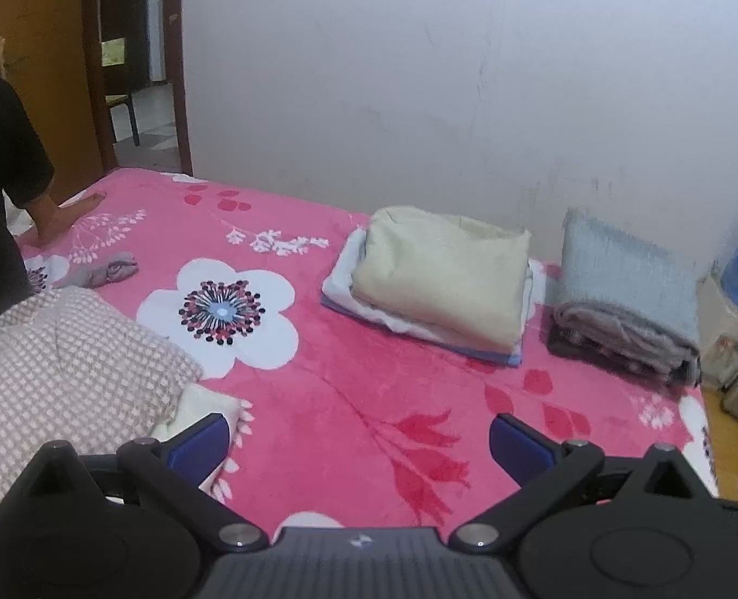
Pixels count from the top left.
Operator: Say the depth of the spot at pixel (291,421).
Robot: roughly 16.3 inches
Operator: Say the depth of the spot at pixel (537,39).
Robot: roughly 38.0 inches
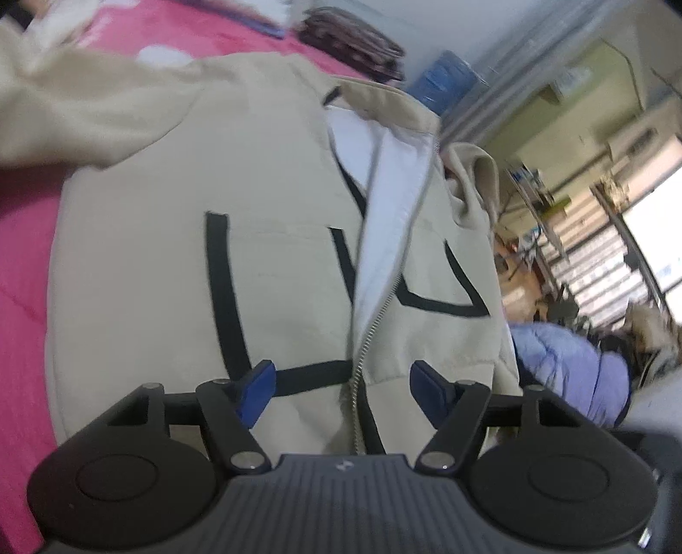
Operator: Say the depth of the spot at pixel (425,484).
Robot: roughly 2.0 inches
Operator: Say the depth of the spot at pixel (213,197).
Robot: roughly 7.7 inches
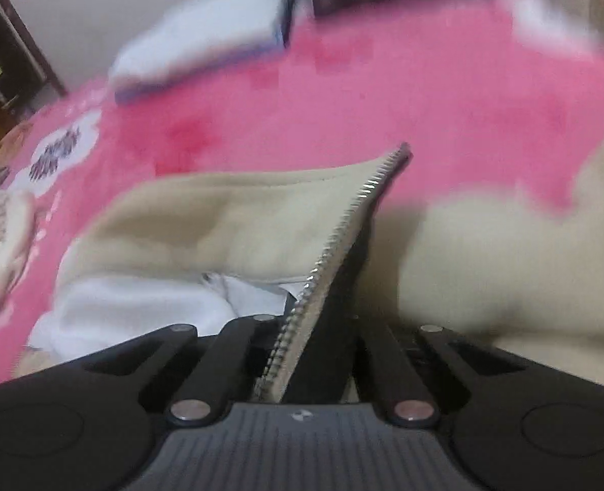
Operator: Say the depth of the spot at pixel (383,134).
Robot: roughly 12.4 inches
Operator: Say the depth of the spot at pixel (115,442).
Robot: roughly 1.9 inches
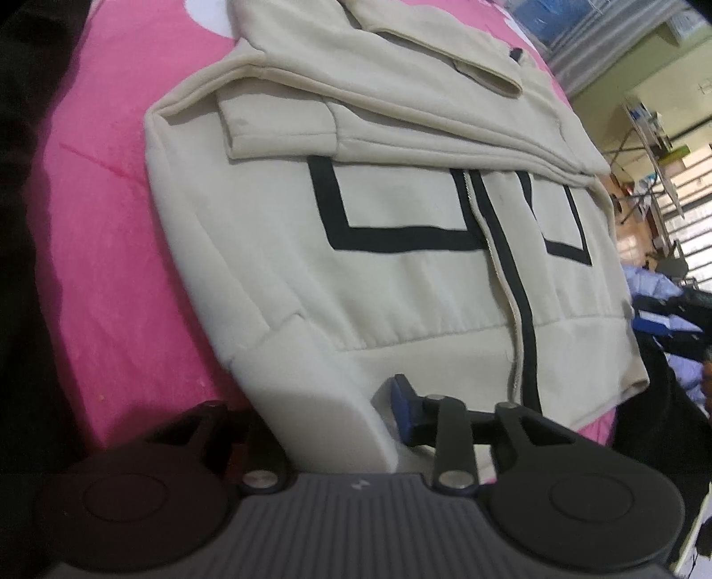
Operator: Say the depth of the spot at pixel (261,525).
Robot: roughly 1.9 inches
Operator: Say the depth of the spot at pixel (585,80).
Robot: roughly 41.4 inches
